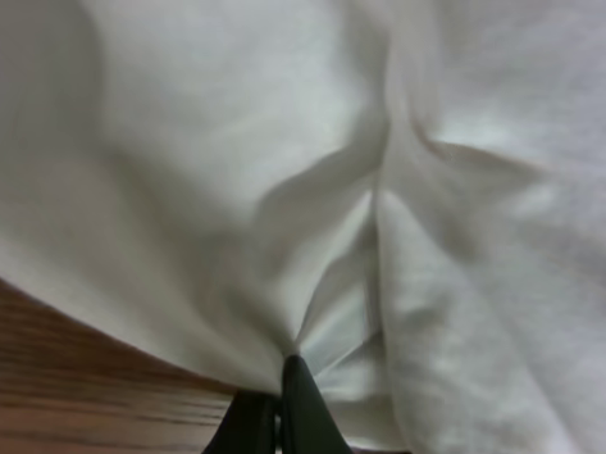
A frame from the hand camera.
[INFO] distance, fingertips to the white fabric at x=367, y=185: 52 mm.
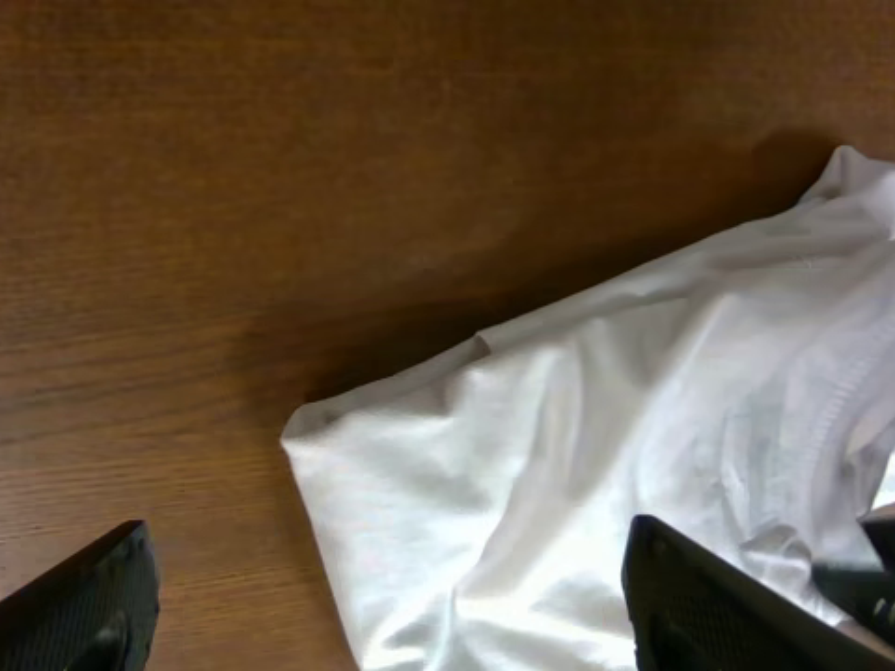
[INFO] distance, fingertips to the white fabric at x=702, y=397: 165 mm.
